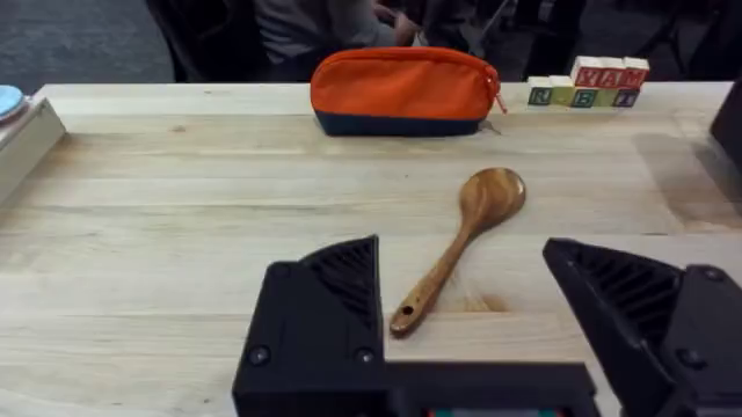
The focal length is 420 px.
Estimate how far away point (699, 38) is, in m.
2.687
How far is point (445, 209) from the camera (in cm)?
46.4
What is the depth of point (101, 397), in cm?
32.5
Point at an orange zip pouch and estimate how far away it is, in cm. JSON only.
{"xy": [404, 88], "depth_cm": 52.4}
